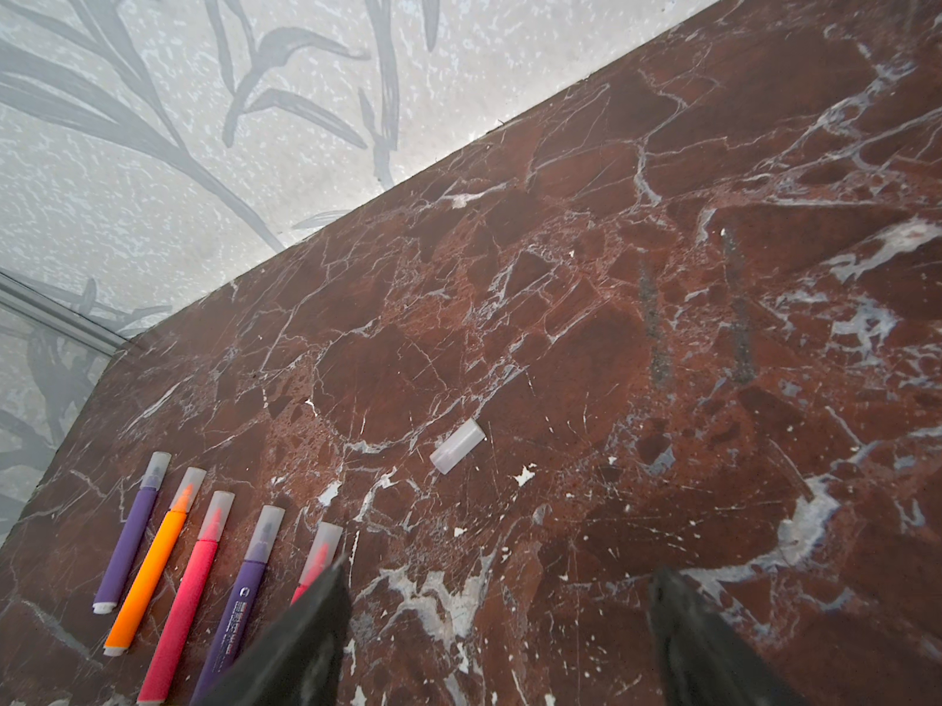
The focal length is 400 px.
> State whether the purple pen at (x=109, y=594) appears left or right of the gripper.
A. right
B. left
B
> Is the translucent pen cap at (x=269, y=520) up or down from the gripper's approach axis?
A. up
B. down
B
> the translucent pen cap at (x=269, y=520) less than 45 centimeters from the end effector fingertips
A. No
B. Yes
B
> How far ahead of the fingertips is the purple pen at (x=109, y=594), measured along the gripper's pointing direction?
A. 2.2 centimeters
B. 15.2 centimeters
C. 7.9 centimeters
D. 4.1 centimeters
B
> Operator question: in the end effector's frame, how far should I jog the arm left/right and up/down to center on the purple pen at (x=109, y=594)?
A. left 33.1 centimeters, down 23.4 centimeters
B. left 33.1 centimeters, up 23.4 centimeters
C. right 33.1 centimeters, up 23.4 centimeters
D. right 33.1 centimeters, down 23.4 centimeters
A
